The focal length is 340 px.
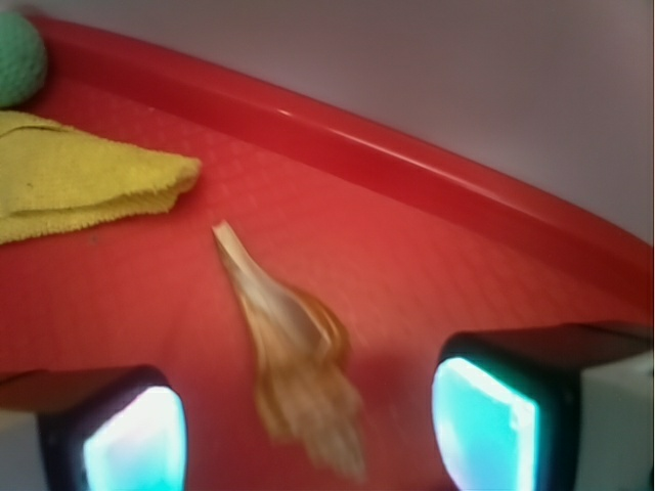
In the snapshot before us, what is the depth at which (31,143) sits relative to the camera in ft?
0.438

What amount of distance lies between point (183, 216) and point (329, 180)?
0.200ft

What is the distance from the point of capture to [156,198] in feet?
0.425

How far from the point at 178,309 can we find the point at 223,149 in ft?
0.227

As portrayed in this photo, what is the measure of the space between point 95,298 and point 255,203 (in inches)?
2.80

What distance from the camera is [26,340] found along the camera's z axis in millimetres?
119

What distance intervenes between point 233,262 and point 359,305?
0.163 ft

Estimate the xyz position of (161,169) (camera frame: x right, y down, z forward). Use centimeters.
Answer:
(-5.7, -3.1, 12.7)

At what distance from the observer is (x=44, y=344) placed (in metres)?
0.119

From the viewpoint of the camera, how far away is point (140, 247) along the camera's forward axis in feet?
0.427

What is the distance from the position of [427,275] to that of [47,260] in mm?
150

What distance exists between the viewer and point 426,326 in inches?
4.97

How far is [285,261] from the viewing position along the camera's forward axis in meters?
0.130

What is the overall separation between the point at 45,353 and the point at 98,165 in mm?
75

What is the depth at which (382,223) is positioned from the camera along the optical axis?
5.39 inches

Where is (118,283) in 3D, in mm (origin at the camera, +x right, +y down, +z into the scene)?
(-74, 13, 126)

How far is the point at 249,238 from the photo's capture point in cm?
13.2

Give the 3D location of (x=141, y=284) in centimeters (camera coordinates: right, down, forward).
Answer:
(-6.4, 1.3, 12.6)
